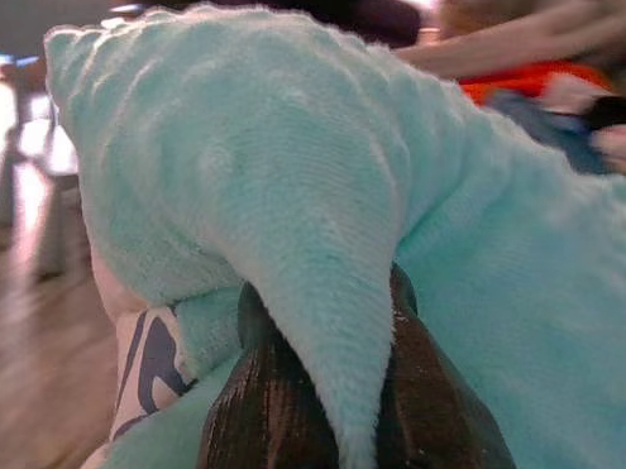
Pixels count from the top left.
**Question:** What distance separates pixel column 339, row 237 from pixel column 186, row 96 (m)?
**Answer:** Roughly 0.055 meters.

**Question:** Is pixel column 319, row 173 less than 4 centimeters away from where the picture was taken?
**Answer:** No.

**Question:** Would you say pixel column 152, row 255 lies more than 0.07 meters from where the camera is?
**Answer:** Yes.

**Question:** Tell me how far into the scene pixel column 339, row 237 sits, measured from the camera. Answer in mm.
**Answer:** Approximately 69 millimeters.

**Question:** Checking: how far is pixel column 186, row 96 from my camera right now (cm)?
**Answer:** The depth is 10.6 centimeters.

